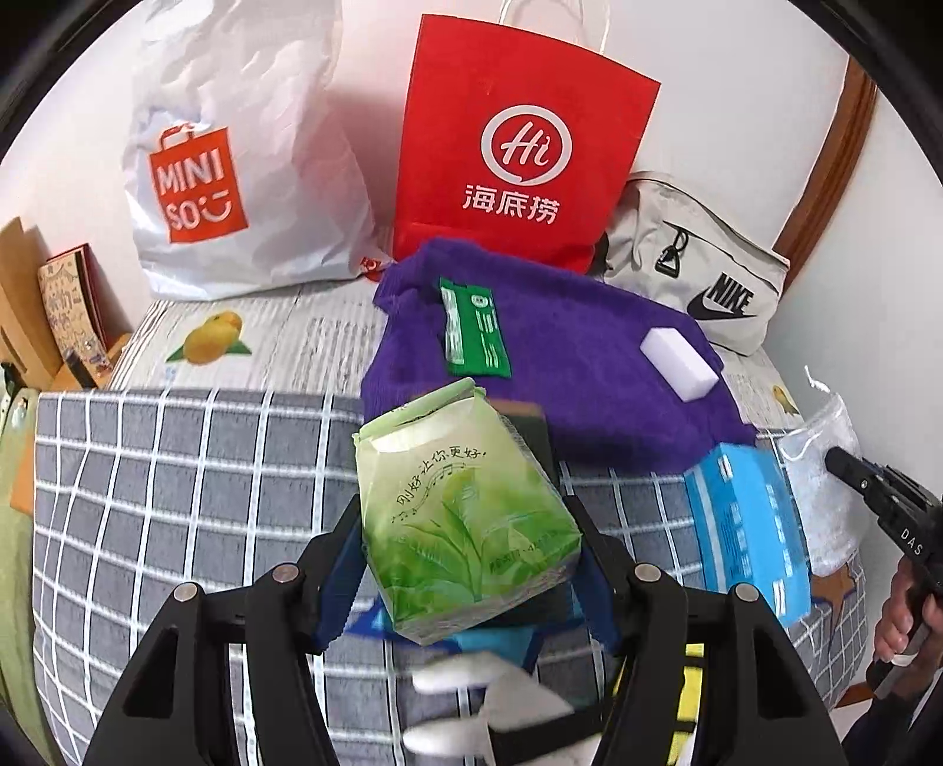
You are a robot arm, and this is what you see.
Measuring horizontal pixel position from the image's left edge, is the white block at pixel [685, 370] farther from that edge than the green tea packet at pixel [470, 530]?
yes
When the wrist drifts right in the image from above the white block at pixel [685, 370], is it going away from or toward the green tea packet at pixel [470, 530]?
away from
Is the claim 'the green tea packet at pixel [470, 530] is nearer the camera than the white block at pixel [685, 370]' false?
no
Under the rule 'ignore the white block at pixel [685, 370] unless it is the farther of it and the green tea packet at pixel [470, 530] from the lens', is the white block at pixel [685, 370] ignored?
no
